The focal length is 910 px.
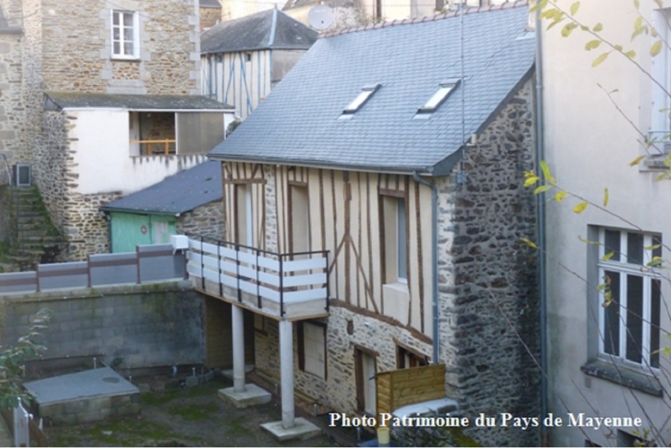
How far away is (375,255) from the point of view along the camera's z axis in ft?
36.9

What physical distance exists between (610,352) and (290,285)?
4236 mm

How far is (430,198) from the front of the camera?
395 inches

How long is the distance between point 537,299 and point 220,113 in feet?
39.1

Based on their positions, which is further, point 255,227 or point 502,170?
point 255,227

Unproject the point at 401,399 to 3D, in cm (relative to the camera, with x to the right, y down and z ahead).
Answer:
(70, 184, 961)

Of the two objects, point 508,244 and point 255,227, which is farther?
point 255,227

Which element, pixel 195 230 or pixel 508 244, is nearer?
pixel 508 244

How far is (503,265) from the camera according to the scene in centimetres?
1010

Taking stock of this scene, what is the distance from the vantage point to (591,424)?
31.0 ft

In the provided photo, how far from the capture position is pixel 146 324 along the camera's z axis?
14.3 m

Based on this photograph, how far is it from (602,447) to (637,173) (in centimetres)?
275

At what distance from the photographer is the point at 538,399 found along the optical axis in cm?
1037

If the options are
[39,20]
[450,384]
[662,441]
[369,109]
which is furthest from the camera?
[39,20]

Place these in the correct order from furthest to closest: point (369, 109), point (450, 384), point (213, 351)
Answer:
1. point (213, 351)
2. point (369, 109)
3. point (450, 384)

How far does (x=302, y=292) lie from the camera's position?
12102 millimetres

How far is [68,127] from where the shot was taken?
18.7 m

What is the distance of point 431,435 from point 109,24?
1459 cm

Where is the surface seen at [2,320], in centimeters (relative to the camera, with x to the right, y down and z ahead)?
(-480, 139, 1316)

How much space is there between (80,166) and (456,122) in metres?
10.9

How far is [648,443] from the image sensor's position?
3.99 metres

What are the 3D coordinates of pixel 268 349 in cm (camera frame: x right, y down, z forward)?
(-107, 200, 1458)

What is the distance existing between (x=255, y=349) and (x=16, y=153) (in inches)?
370
